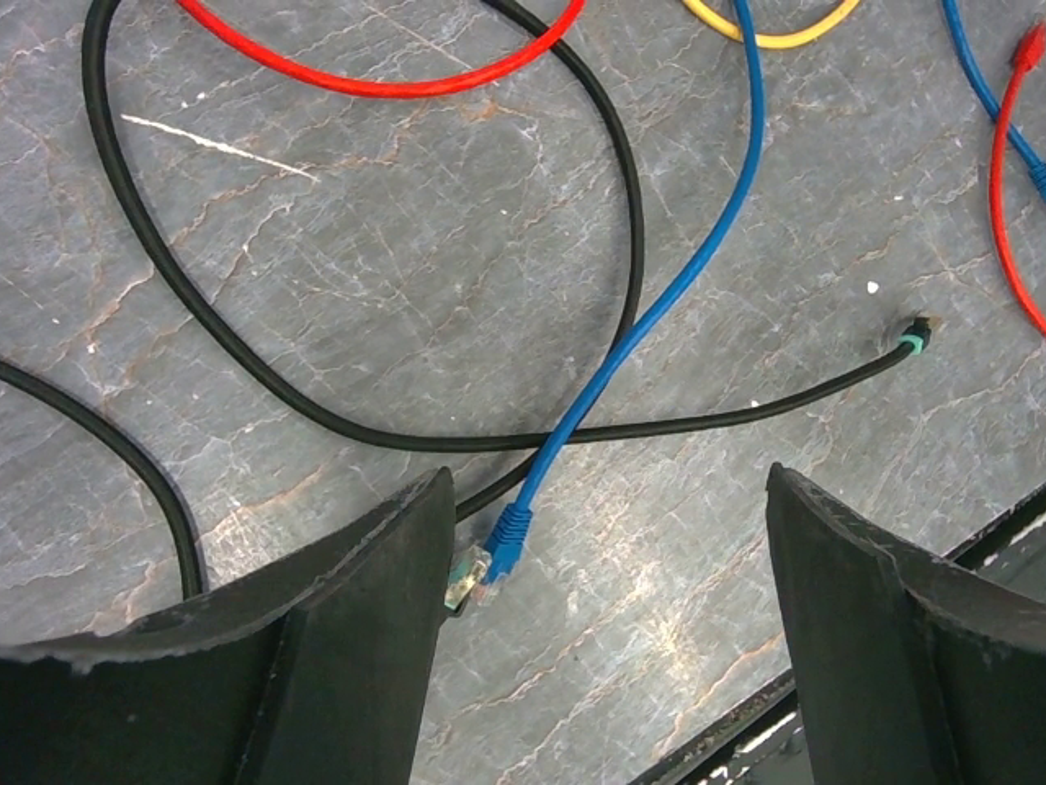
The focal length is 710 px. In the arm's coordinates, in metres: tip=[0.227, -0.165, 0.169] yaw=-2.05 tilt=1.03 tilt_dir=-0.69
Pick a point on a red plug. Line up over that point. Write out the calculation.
Red plug: at (1030, 49)
Spot straight below the gripper: (495, 477)
Offset right in the image ≈ 0.315 m
Offset up in the image ≈ 0.253 m
Image right, in the arm's axes = (cos(yaw), sin(yaw)) = (cos(-2.05), sin(-2.05)) = (-0.461, -0.887)
Image up, in the arm's axes = (-sin(yaw), cos(yaw)) = (0.887, -0.461)
Move = offset right × image right + offset up × image up = 0.315 × (-0.461, -0.887) + 0.253 × (0.887, -0.461) = (0.079, -0.396) m
Goal = tip + move = (0.227, -0.165) + (0.079, -0.396) = (0.306, -0.561) m
Distance to move = √(0.079² + (-0.396)²) = 0.404 m
Lined up to begin with (within 0.02 m)? 0.404 ≥ 0.02, so no
